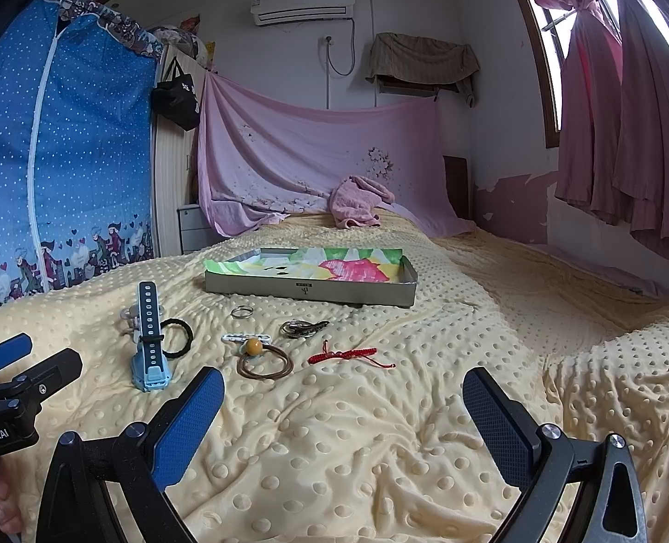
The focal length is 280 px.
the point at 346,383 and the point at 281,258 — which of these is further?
the point at 281,258

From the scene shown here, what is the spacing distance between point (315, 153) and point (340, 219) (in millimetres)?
687

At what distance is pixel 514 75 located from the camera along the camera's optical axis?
104.2 cm

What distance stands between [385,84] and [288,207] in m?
1.198

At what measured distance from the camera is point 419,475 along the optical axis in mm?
140

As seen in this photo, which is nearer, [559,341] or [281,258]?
[559,341]

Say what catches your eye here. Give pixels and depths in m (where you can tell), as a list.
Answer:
- red cord bracelet [343, 354]
- pink towel [360, 201]: 1.419 m
- light blue watch [151, 360]: 0.209 m
- small ring [242, 312]
- metal clasp [302, 328]: 0.323 m
- amber bead [253, 347]: 0.272 m

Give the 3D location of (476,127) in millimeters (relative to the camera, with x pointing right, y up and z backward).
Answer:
(980, 1021, -1619)

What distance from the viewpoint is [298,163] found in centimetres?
173.9

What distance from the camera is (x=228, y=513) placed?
105mm

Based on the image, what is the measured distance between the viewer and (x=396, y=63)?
1538 mm

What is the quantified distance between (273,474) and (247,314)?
0.798 ft

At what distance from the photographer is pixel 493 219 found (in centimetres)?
156.0

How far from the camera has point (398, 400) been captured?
211 mm

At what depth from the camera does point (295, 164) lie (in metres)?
1.727

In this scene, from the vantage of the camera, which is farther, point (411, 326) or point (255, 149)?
point (255, 149)

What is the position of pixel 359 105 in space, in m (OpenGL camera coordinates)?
(0.172, 1.192, -1.774)

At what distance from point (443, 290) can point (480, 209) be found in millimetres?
1548
